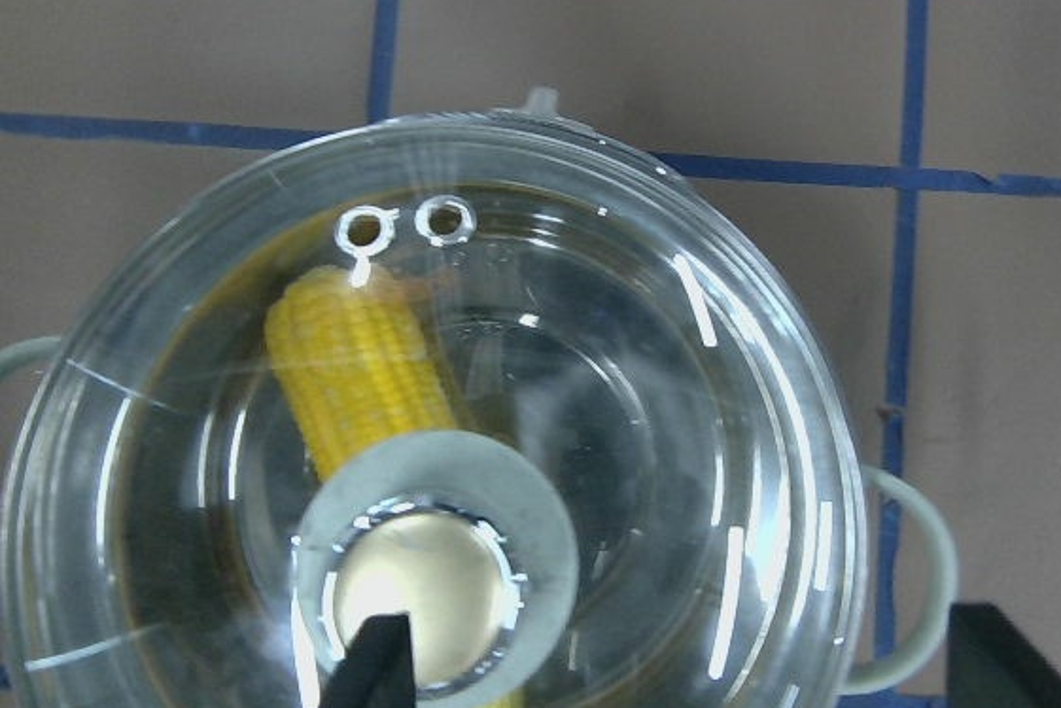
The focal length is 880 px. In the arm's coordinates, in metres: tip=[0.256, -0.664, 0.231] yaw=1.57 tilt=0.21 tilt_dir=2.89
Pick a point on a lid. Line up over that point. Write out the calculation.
Lid: at (460, 373)
Where the gripper would land: (615, 499)
Error right in the image ≈ -0.061 m
Error up in the image ≈ 0.051 m
Image right, in the arm's axes = (cos(yaw), sin(yaw)) = (cos(1.57), sin(1.57)) = (0.001, 1.000)
Image up, in the arm's axes = (-sin(yaw), cos(yaw)) = (-1.000, 0.001)
Move = error right · image right + error up · image up = -0.061 · (0.001, 1.000) + 0.051 · (-1.000, 0.001) = (-0.051, -0.061) m
Target = tip + move = (0.256, -0.664) + (-0.051, -0.061) = (0.205, -0.725) m
Distance to move = √((-0.051)² + (-0.061)²) = 0.080 m
Lined up before the move (within 0.02 m)? 0.080 ≥ 0.02, so no
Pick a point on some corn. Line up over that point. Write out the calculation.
Corn: at (350, 360)
Where the gripper would land: (615, 499)
Error right in the image ≈ -0.090 m
Error up in the image ≈ 0.054 m
Image right, in the arm's axes = (cos(yaw), sin(yaw)) = (cos(1.57), sin(1.57)) = (0.001, 1.000)
Image up, in the arm's axes = (-sin(yaw), cos(yaw)) = (-1.000, 0.001)
Move = error right · image right + error up · image up = -0.090 · (0.001, 1.000) + 0.054 · (-1.000, 0.001) = (-0.054, -0.090) m
Target = tip + move = (0.256, -0.664) + (-0.054, -0.090) = (0.202, -0.754) m
Distance to move = √((-0.054)² + (-0.090)²) = 0.105 m
Lined up before the move (within 0.02 m)? 0.105 ≥ 0.02, so no
